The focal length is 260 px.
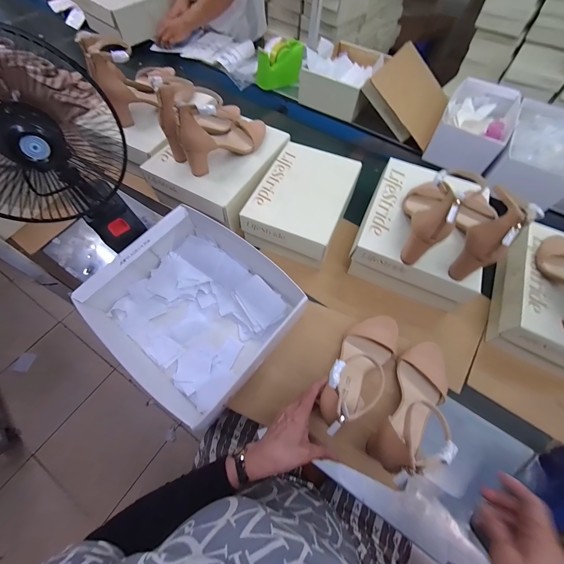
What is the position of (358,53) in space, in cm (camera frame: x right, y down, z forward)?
(27.9, -83.2, 96.0)

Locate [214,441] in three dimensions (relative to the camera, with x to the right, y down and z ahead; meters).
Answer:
(-0.126, 0.301, 0.495)

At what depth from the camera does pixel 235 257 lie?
0.570 meters

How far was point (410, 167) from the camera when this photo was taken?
66.1 centimetres

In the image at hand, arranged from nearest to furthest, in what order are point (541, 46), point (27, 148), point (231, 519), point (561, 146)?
1. point (231, 519)
2. point (27, 148)
3. point (561, 146)
4. point (541, 46)

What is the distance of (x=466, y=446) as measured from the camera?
46.0 centimetres

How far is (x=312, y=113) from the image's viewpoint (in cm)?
95.7

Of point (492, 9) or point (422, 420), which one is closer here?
point (422, 420)

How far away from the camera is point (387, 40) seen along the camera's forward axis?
1732mm

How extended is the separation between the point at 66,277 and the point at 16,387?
3.188 ft

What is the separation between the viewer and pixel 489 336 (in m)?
0.569

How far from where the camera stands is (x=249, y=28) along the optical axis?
3.789 feet

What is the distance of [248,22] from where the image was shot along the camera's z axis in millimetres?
1136

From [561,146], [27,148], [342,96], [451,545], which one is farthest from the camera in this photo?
[342,96]

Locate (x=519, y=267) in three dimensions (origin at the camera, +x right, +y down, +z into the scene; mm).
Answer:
(499, -30, 553)

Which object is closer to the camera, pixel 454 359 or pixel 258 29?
pixel 454 359

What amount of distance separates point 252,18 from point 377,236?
1.223m

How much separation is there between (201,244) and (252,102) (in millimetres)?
718

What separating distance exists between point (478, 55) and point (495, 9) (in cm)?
19.8

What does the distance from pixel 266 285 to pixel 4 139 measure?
41.3cm

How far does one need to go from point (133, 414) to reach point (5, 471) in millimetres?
450

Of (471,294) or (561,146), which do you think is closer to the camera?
(471,294)

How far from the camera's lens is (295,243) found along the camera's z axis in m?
0.577
